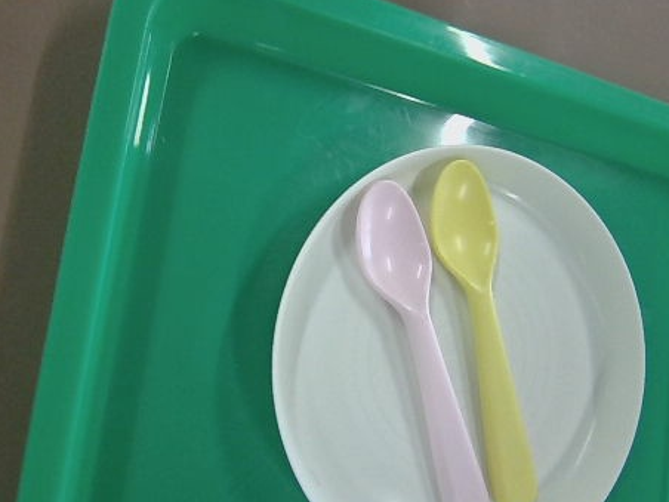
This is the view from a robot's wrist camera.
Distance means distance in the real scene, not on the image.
The point at (59, 382) and the point at (253, 487) sit about 91 mm from each other.
The point at (163, 305) and the point at (354, 55) sit about 125 mm from each other.
The point at (353, 40) and the point at (483, 231) sit about 96 mm from each other.
Of the point at (59, 382) and the point at (483, 231), the camera is closer to the point at (59, 382).
